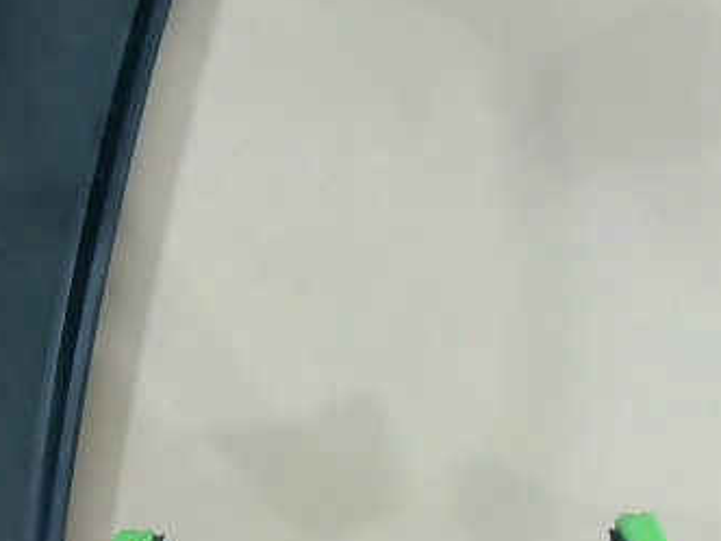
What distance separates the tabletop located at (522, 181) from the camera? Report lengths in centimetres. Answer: ~25.1 centimeters.
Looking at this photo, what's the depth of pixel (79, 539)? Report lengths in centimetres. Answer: ~23.9 centimeters.
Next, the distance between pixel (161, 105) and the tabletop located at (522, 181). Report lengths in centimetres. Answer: ~12.0 centimeters.
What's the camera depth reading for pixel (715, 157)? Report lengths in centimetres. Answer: ~25.4 centimeters.
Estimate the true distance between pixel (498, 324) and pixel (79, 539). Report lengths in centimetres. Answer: ~15.6 centimeters.
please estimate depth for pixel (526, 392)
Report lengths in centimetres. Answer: ~24.7 centimeters.
